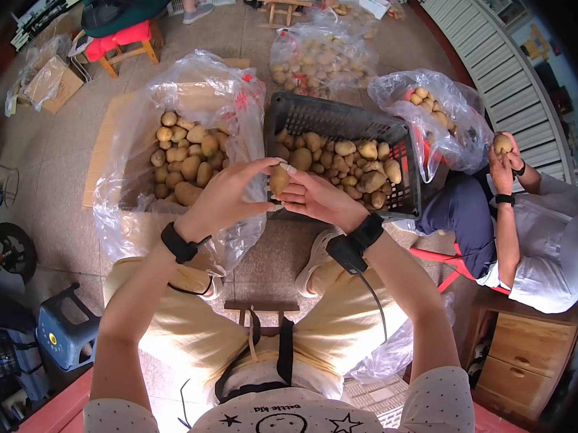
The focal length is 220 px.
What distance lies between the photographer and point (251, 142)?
49.6 centimetres

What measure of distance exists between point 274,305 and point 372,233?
573 millimetres

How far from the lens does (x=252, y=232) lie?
18.57 inches

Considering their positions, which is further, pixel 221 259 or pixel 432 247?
pixel 432 247

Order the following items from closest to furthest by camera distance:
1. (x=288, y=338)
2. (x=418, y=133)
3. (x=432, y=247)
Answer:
(x=288, y=338)
(x=418, y=133)
(x=432, y=247)

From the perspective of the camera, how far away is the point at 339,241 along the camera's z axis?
1.063ft

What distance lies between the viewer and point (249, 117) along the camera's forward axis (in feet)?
1.622

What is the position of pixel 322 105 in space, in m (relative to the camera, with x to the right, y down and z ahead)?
(0.105, -0.336, 0.612)

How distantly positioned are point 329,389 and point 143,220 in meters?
0.560

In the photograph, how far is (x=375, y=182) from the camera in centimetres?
71.5

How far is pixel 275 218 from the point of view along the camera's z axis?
0.817m

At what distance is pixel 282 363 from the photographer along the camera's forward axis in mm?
366

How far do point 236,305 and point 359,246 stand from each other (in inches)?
22.76

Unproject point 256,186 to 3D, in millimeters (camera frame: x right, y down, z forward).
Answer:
(-71, -68, 493)

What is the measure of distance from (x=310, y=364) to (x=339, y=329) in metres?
0.103

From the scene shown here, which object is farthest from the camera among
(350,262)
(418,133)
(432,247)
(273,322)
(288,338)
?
(432,247)

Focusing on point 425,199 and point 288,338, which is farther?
point 425,199

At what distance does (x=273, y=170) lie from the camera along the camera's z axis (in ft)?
1.106

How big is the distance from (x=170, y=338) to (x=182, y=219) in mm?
216

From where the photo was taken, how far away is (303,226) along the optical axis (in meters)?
0.854

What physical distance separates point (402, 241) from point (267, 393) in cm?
85.9

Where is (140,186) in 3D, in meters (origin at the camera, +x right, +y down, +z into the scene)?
(-0.406, -0.089, 0.513)
